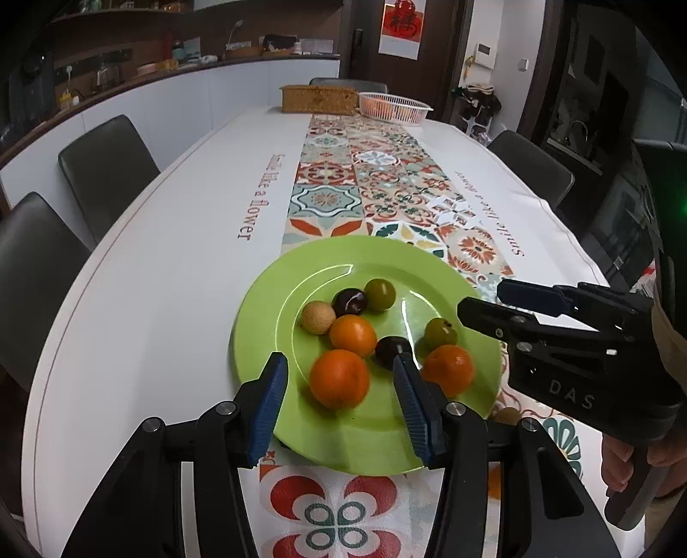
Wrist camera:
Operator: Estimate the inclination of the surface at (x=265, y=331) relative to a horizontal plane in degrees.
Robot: 17
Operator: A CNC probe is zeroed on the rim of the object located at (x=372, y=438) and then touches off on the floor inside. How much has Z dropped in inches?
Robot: 0.6
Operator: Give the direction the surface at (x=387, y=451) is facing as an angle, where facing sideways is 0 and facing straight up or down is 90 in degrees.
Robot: 73
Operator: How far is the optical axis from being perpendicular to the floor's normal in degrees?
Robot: 47
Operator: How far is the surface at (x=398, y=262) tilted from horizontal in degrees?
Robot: 17
